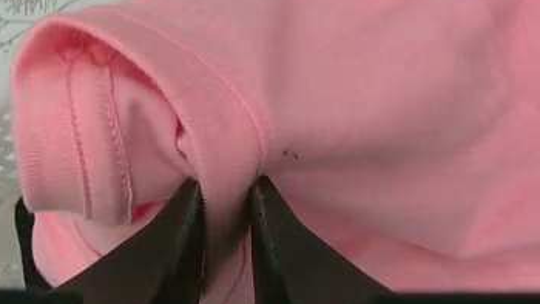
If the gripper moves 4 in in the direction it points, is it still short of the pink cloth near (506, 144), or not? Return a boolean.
false
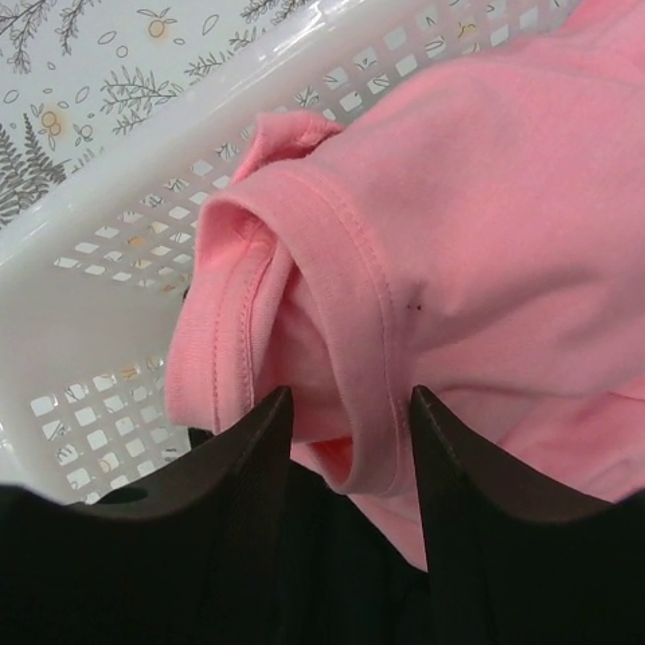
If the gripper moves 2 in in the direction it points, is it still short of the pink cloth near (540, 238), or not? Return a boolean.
false
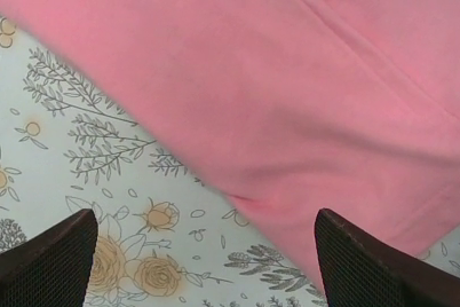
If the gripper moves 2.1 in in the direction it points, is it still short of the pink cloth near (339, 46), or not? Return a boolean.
true
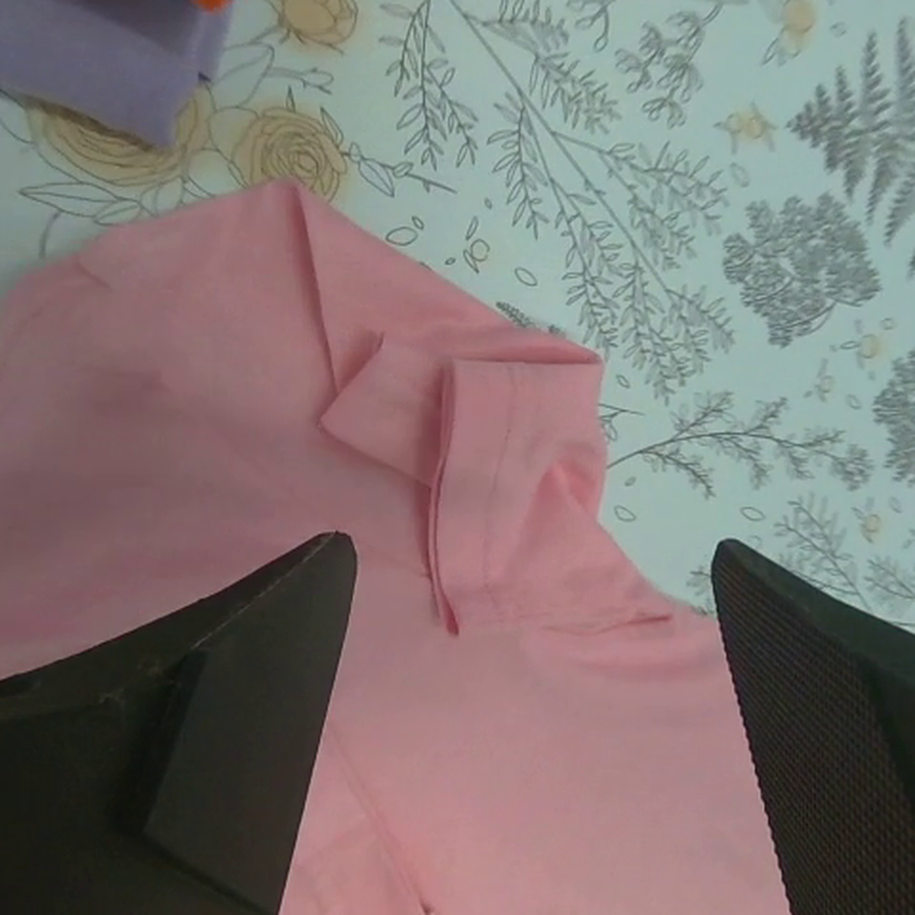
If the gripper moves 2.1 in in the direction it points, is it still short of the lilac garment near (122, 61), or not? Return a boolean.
true
